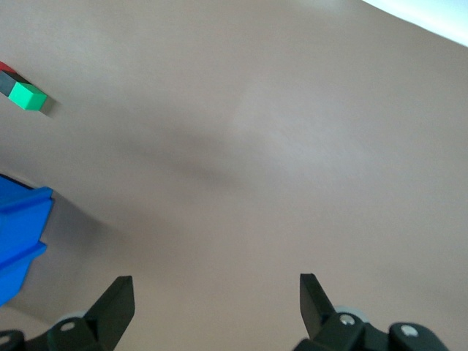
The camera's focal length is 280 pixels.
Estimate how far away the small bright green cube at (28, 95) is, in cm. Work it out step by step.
True size ≈ 4.3 cm
Edge pixels: (22, 107), (33, 86)
Size in the image = √((33 - 22)² + (107 - 86)²) = 24 px
Depth = focal length × true size / size in the image = 280 × 4.3 / 24 = 50.2 cm
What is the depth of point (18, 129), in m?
0.547
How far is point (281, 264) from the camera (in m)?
0.553
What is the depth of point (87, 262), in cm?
57.8
